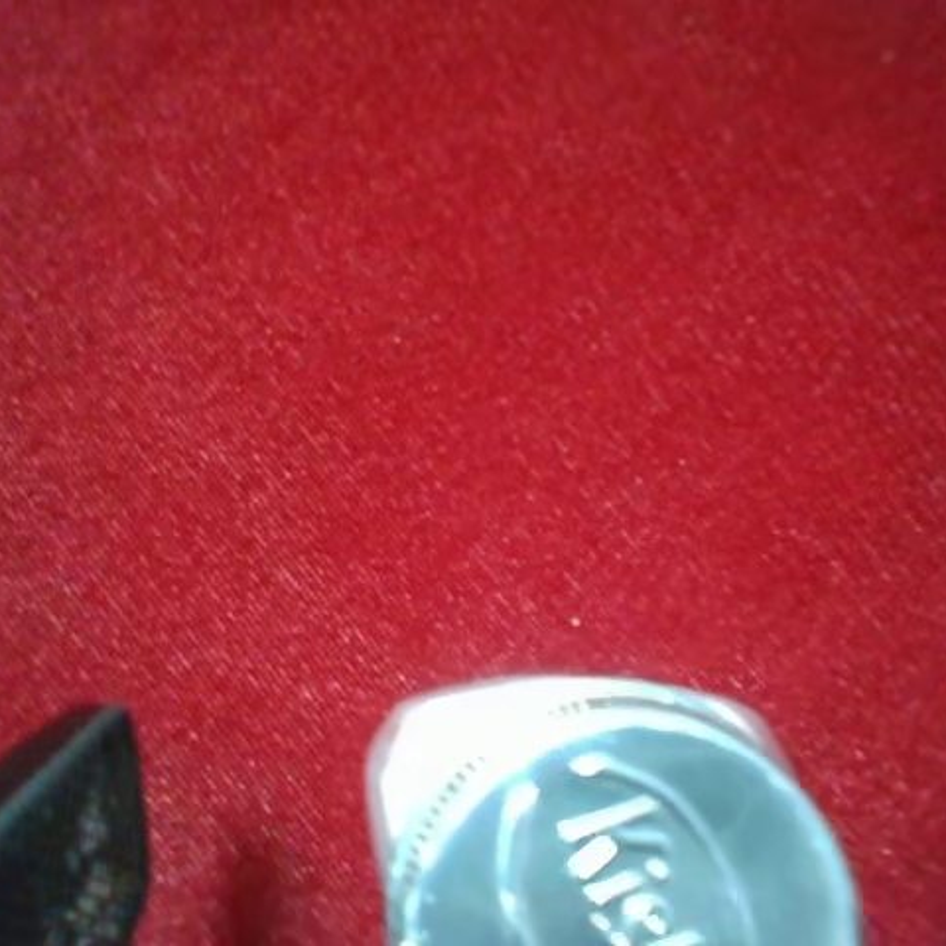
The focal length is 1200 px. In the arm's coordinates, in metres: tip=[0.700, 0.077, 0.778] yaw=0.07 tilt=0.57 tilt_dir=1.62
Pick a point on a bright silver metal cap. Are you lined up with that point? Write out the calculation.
Bright silver metal cap: at (647, 868)
Spot straight below the gripper: (577, 775)
Gap right in the image ≈ 0.002 m
Gap up in the image ≈ -0.003 m
Image right, in the arm's axes = (cos(yaw), sin(yaw)) = (cos(0.07), sin(0.07)) = (0.998, 0.070)
Image up, in the arm's axes = (-sin(yaw), cos(yaw)) = (-0.070, 0.998)
Move = gap right × image right + gap up × image up = 0.002 × (0.998, 0.070) + (-0.003) × (-0.070, 0.998) = (0.002, -0.003) m
Target = tip + move = (0.700, 0.077) + (0.002, -0.003) = (0.702, 0.074) m
Distance to move = √(0.002² + (-0.003)²) = 0.004 m
Lined up (within 0.02 m)? 0.004 < 0.02, so yes
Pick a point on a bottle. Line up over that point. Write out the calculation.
Bottle: at (598, 816)
Spot straight below the gripper: (577, 775)
Gap right in the image ≈ -0.001 m
Gap up in the image ≈ 0.000 m
Image right, in the arm's axes = (cos(yaw), sin(yaw)) = (cos(0.07), sin(0.07)) = (0.998, 0.070)
Image up, in the arm's axes = (-sin(yaw), cos(yaw)) = (-0.070, 0.998)
Move = gap right × image right + gap up × image up = -0.001 × (0.998, 0.070) + 0.000 × (-0.070, 0.998) = (-0.001, 0.000) m
Target = tip + move = (0.700, 0.077) + (-0.001, 0.000) = (0.699, 0.077) m
Distance to move = √((-0.001)² + 0.000²) = 0.001 m
Lined up before the move (within 0.02 m)? 0.001 < 0.02, so yes
